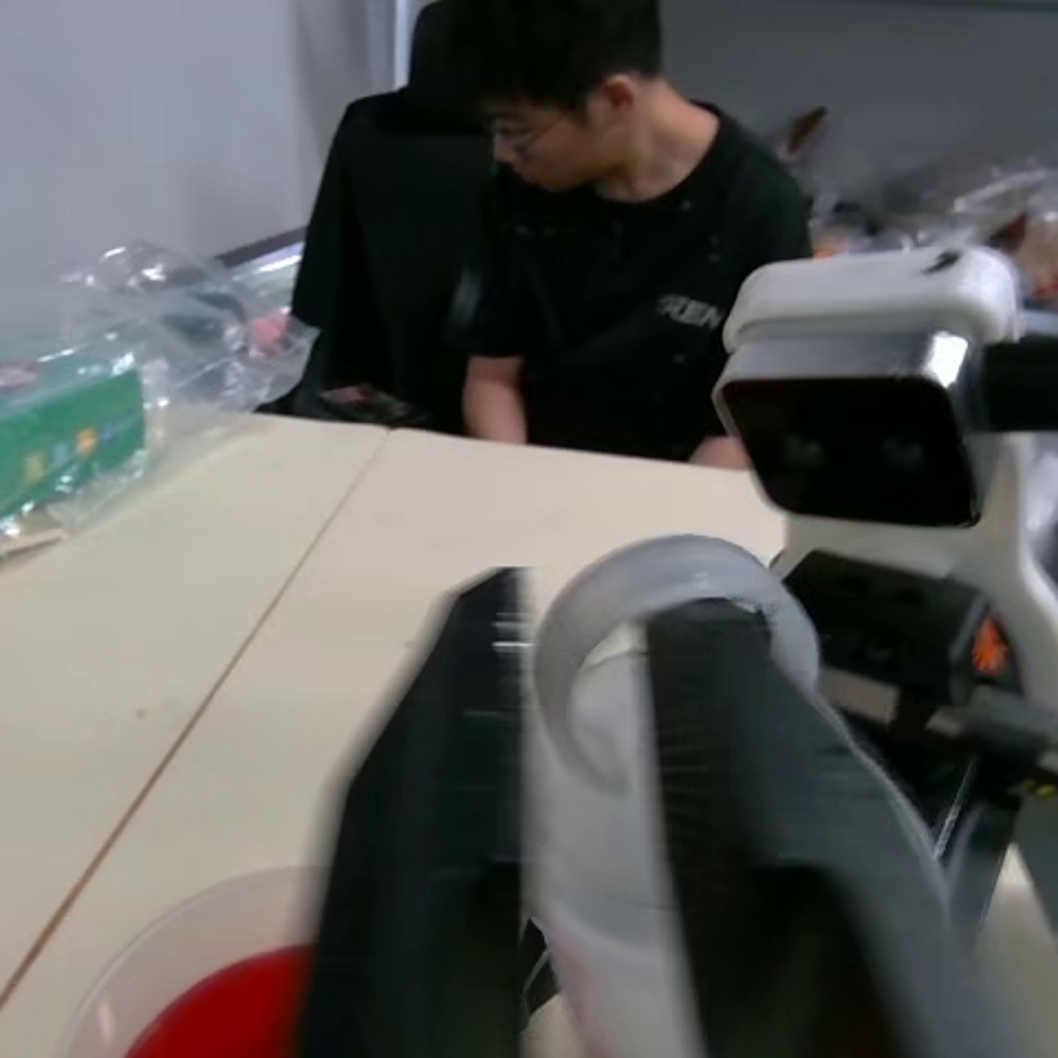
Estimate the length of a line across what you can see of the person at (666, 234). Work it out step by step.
True size ≈ 34.8 cm
Edges: (481, 234), (810, 234)
Apparent size = 810 - 481 = 329 px
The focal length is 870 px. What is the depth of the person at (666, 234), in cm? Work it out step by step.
Depth = focal length * true size / apparent size = 870 * 34.8 / 329 = 92.0 cm
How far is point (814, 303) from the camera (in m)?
0.148
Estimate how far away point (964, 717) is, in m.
0.148
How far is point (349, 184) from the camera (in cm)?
100.1
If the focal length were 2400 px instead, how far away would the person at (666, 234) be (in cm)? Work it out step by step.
Depth = focal length * true size / apparent size = 2400 * 34.8 / 329 = 253.9 cm
